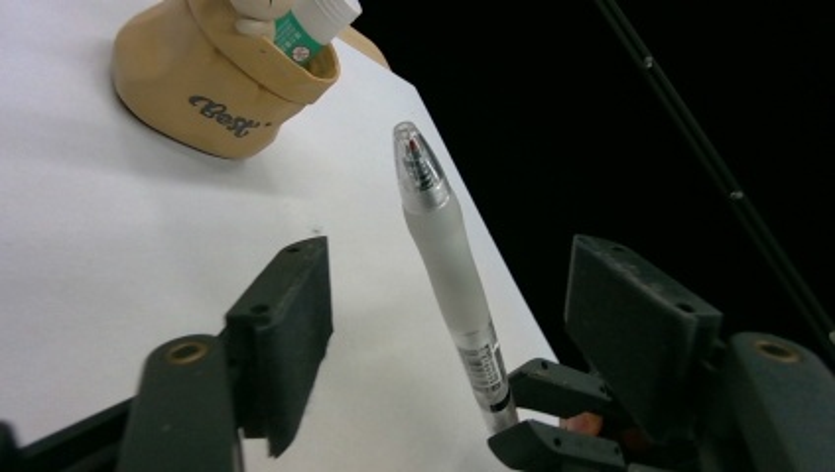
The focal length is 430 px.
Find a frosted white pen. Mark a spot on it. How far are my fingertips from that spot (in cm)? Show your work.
Where the fingertips would meet: pixel (453, 264), depth ≈ 11.4 cm
Frosted white pen: pixel (434, 215), depth ≈ 8.4 cm
Ahead = object depth − fingertip depth = 8.4 − 11.4 = -3.0 cm
Right of the fingertips ≈ -0.6 cm
Down from the fingertips ≈ -1.2 cm
Total distance = √(ahead² + right² + down²) = √((-3.0)² + (-0.6)² + (-1.2)²) = 3.3 cm
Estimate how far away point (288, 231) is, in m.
0.256
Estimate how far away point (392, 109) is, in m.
0.514
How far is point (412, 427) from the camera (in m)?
0.260
